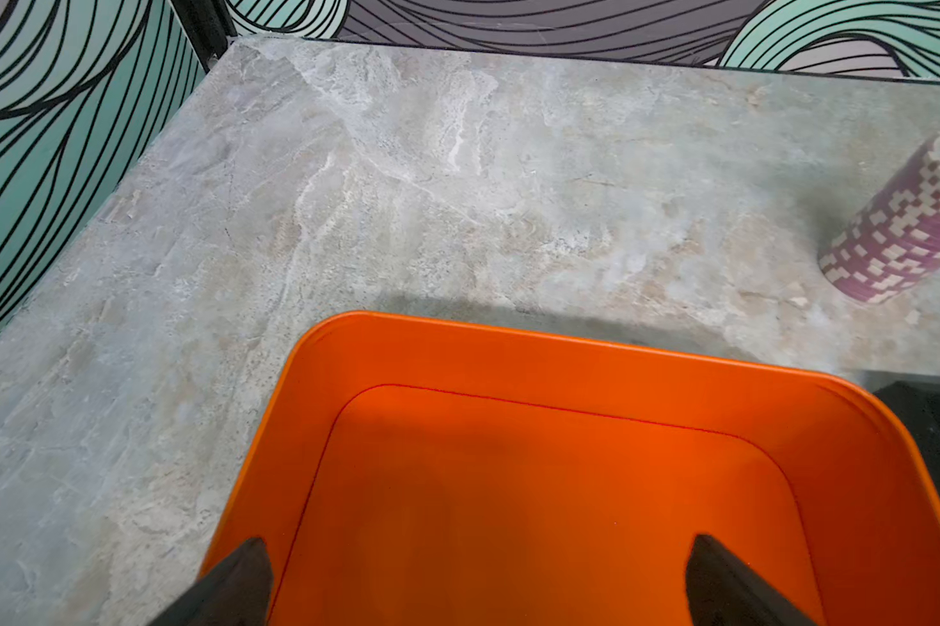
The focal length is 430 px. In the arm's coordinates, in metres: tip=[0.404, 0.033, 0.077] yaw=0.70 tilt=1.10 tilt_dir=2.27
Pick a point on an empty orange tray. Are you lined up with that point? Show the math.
Empty orange tray: pixel (535, 358)
Going straight down, the gripper lands at: (475, 589)
Offset right in the image ≈ 0.022 m
Offset up in the image ≈ 0.060 m
Image right, in the arm's axes = (cos(yaw), sin(yaw)) = (cos(0.70), sin(0.70)) = (0.765, 0.644)
Image up, in the arm's axes = (-sin(yaw), cos(yaw)) = (-0.644, 0.765)
Move = offset right × image right + offset up × image up = 0.022 × (0.765, 0.644) + 0.060 × (-0.644, 0.765) = (-0.022, 0.060) m
Target = tip + move = (0.404, 0.033) + (-0.022, 0.060) = (0.382, 0.093) m
Distance to move = √((-0.022)² + 0.060²) = 0.064 m
Lined up (within 0.02 m)? 0.064 ≥ 0.02, so no
